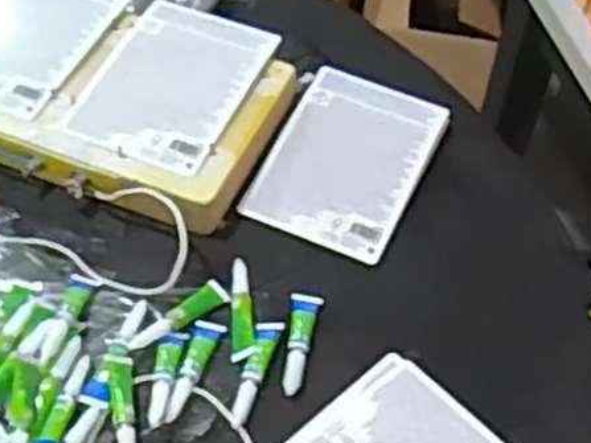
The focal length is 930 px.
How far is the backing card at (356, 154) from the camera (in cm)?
74.7
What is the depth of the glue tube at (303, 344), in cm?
64.6
